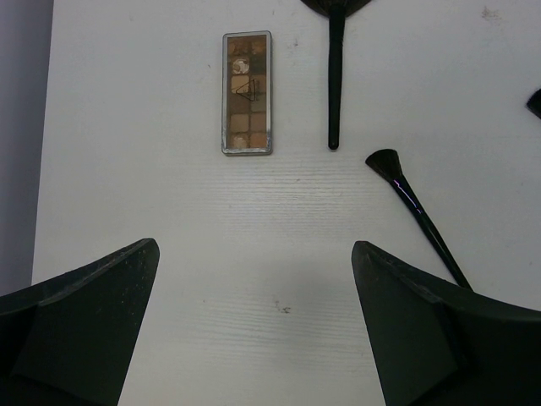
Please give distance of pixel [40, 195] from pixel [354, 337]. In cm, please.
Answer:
roughly 37.4 cm
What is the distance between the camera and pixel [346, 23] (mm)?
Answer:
roughly 343 mm
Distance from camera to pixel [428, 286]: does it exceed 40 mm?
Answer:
yes
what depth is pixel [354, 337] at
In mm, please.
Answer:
roughly 315 mm
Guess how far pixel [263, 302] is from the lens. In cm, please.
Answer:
roughly 33.0 cm
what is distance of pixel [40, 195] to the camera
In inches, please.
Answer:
roughly 14.7 in
